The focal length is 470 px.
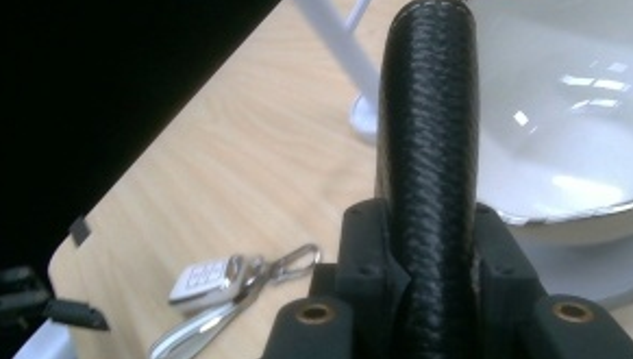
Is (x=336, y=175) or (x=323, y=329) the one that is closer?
(x=323, y=329)

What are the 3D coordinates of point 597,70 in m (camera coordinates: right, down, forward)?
(0.140, -0.055, 0.224)

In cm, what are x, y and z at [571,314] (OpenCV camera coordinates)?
(3.8, 2.0, 6.6)

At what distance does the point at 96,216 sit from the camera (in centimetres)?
55.0

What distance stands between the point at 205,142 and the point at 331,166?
7.21 inches

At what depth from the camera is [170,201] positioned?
48.2 cm

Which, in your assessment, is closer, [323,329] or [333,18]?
[323,329]

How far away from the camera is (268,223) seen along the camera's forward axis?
38.2 cm

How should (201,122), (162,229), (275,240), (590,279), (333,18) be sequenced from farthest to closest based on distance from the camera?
(201,122) → (162,229) → (275,240) → (333,18) → (590,279)

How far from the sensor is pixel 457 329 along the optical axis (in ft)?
0.248

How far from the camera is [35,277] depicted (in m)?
0.356

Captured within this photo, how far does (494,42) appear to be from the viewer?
8.92 inches

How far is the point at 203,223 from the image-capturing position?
0.432m

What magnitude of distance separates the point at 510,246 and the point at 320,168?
30.5 centimetres

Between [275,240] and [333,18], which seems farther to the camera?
[275,240]

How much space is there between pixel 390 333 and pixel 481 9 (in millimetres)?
180

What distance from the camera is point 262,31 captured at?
0.577m

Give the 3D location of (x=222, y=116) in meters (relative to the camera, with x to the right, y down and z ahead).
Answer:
(-0.097, -0.066, 0.517)

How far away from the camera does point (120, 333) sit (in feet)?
1.351

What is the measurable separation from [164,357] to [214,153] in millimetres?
204

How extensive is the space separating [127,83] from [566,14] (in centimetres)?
68.0

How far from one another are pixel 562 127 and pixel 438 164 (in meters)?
0.200

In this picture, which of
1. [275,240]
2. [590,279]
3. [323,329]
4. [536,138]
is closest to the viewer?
[323,329]
